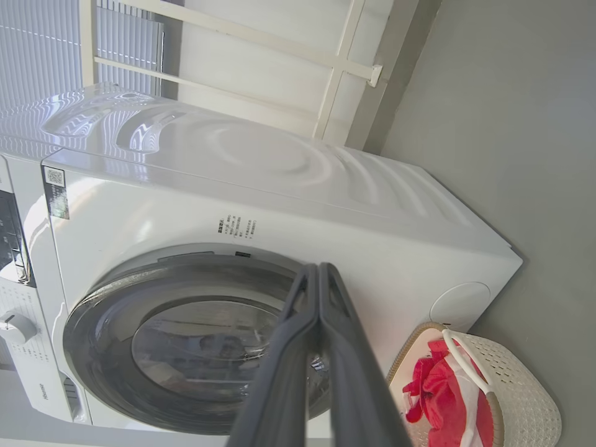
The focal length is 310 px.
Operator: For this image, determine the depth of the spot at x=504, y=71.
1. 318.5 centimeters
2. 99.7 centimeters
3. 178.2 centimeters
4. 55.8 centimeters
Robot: 4
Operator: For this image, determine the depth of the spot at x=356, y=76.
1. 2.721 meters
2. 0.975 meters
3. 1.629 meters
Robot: 2
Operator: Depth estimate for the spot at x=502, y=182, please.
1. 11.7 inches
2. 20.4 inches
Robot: 2
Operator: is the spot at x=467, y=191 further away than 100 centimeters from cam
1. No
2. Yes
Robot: 1
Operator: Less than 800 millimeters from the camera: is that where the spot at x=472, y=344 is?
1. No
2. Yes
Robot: 2
